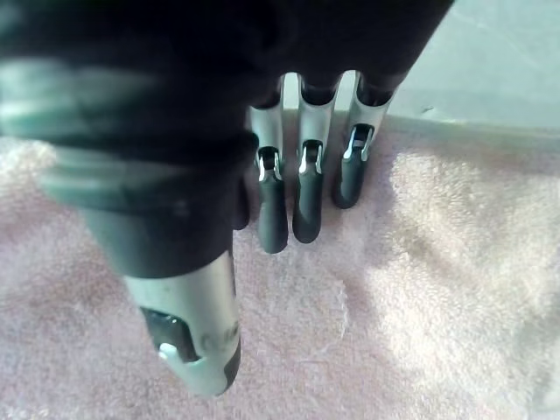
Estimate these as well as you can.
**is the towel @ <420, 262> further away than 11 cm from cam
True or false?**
True.

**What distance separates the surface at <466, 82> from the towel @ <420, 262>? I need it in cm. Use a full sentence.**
Going straight from the surface at <466, 82> to the towel @ <420, 262> covers 10.2 cm.

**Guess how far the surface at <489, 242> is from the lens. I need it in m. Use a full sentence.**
The z-distance from the camera to the surface at <489, 242> is 0.150 m.

